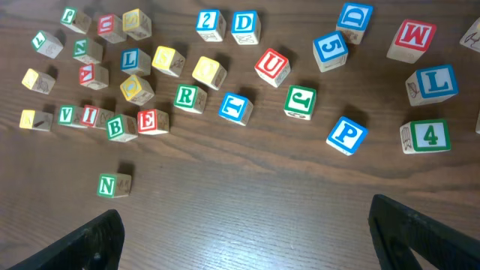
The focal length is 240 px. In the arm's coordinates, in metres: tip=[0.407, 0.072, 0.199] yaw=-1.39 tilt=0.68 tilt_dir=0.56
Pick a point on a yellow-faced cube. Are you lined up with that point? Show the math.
Yellow-faced cube: pixel (208, 74)
Spot straight below the gripper: (287, 197)
Gap right in the image ≈ -0.090 m
Gap up in the image ≈ 0.151 m
Image right, in the arm's axes = (cos(yaw), sin(yaw)) = (cos(-1.39), sin(-1.39)) = (0.180, -0.984)
Image up, in the arm's axes = (-sin(yaw), cos(yaw)) = (0.984, 0.180)
Move = gap right × image right + gap up × image up = -0.090 × (0.180, -0.984) + 0.151 × (0.984, 0.180) = (0.132, 0.116) m
Target = tip + move = (0.407, 0.072) + (0.132, 0.116) = (0.539, 0.188) m
Length of the move = √(0.132² + 0.116²) = 0.176 m
Lined up (within 0.02 m)? 0.176 ≥ 0.02, so no
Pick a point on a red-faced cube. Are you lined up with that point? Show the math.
Red-faced cube: pixel (272, 67)
Spot straight below the gripper: (287, 197)
Gap right in the image ≈ -0.009 m
Gap up in the image ≈ 0.149 m
Image right, in the arm's axes = (cos(yaw), sin(yaw)) = (cos(-1.39), sin(-1.39)) = (0.180, -0.984)
Image up, in the arm's axes = (-sin(yaw), cos(yaw)) = (0.984, 0.180)
Move = gap right × image right + gap up × image up = -0.009 × (0.180, -0.984) + 0.149 × (0.984, 0.180) = (0.145, 0.036) m
Target = tip + move = (0.407, 0.072) + (0.145, 0.036) = (0.552, 0.108) m
Length of the move = √(0.145² + 0.036²) = 0.149 m
Lined up (within 0.02 m)? 0.149 ≥ 0.02, so no
